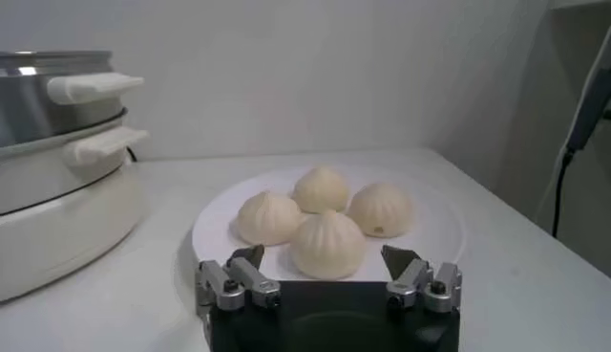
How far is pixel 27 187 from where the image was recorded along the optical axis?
0.282m

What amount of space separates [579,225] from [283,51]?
74.7 cm

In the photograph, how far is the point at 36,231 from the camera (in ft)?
0.956

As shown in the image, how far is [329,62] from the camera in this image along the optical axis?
2.071ft

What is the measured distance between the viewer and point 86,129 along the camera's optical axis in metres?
0.311

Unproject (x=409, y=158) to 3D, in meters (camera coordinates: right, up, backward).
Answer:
(0.212, 0.040, -0.663)

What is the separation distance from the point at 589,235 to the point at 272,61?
30.37 inches

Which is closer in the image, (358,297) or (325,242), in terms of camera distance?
(358,297)

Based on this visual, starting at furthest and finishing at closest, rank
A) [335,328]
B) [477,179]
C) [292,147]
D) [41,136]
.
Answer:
[477,179], [292,147], [41,136], [335,328]

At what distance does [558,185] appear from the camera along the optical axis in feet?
1.800

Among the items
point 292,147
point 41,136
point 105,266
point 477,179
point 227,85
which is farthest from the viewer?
point 477,179

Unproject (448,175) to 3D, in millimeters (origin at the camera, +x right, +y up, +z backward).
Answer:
(254, 3, -569)

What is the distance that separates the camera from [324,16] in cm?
59.6

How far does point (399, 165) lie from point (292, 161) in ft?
0.715

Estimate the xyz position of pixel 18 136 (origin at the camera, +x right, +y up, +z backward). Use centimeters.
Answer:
(-25.0, 3.5, -26.7)

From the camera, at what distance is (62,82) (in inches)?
10.89

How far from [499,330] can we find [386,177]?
275 mm

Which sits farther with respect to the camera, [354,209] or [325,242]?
[354,209]

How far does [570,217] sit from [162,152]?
36.38 inches

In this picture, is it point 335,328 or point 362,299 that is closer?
point 335,328

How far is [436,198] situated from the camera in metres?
0.410

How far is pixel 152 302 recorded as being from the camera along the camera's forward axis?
0.300m

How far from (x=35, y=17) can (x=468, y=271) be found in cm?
81.4
